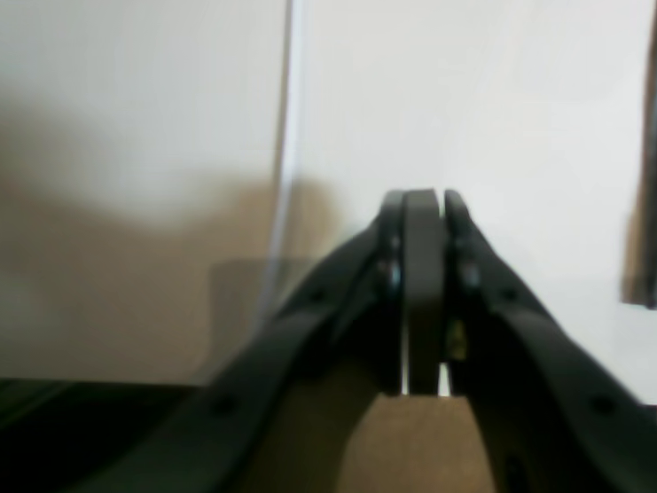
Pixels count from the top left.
(1) depth of the spot at [337, 311]
(Unit: millimetres) Answer in a sentence.
Solution: The depth is 83 mm.
(2) depth of the spot at [286, 70]
(Unit: millimetres) Answer in a sentence.
Solution: The depth is 162 mm.
(3) depth of the spot at [113, 50]
(Unit: millimetres) Answer in a sentence.
Solution: The depth is 182 mm.
(4) depth of the spot at [63, 61]
(Unit: millimetres) Answer in a sentence.
Solution: The depth is 190 mm.
